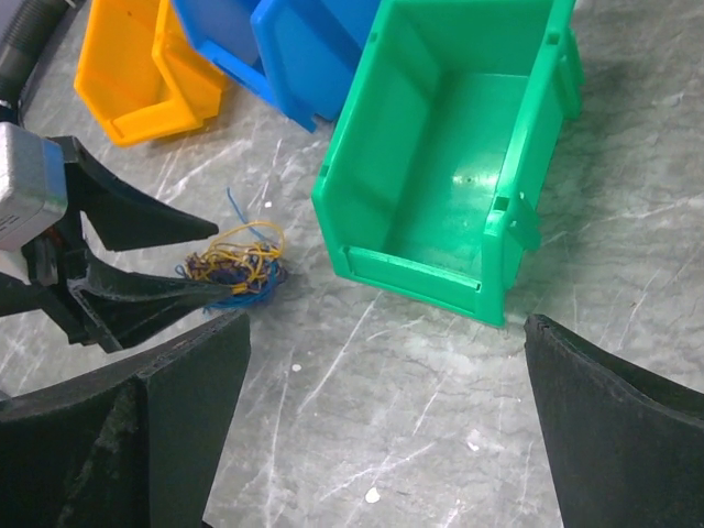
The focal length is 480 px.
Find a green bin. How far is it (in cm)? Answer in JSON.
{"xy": [464, 96], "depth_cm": 34.3}
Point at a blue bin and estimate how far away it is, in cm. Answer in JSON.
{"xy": [286, 44], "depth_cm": 31.5}
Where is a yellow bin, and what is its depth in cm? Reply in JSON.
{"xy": [150, 87], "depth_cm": 51.0}
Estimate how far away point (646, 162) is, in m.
0.28
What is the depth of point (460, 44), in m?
0.31
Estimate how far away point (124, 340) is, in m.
0.31
